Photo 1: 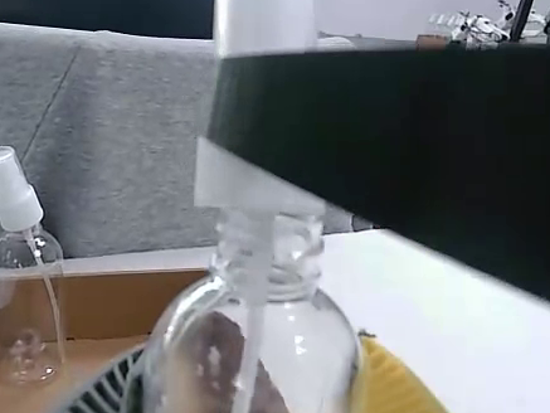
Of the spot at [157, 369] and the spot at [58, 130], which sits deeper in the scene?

spot at [58, 130]

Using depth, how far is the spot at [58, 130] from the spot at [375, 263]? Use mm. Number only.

306

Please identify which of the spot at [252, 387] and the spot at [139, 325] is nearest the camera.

spot at [252, 387]

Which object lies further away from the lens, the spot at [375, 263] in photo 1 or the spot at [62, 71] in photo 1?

spot at [375, 263] in photo 1

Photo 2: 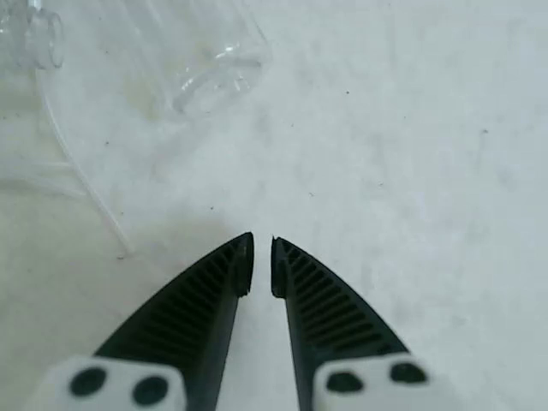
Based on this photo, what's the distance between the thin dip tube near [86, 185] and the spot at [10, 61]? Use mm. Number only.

60

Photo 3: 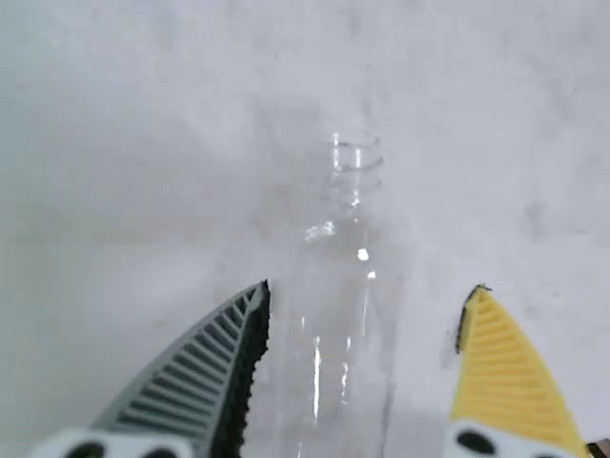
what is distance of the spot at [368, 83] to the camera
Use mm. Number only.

134

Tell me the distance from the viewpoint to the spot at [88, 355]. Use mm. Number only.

164

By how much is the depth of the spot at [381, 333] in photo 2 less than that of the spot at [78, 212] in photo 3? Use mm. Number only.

54

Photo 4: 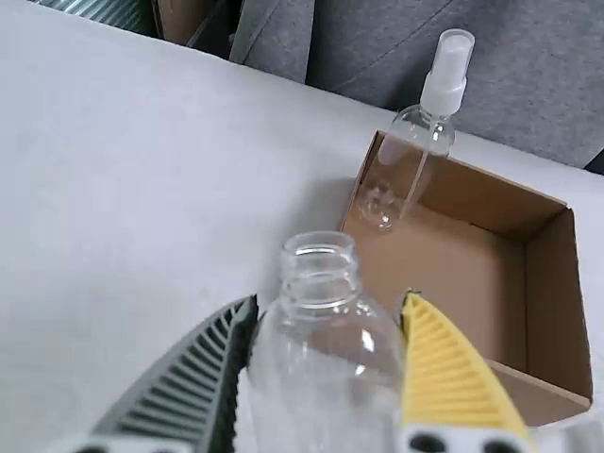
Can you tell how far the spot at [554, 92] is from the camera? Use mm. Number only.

373

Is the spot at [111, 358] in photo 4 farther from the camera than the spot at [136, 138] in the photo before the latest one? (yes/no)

yes

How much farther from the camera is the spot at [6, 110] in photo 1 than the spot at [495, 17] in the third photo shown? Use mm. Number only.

280

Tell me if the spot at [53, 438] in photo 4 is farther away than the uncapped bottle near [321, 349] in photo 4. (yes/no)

yes

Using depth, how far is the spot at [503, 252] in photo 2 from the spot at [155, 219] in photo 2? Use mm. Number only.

150

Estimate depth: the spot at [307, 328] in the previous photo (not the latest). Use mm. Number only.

159

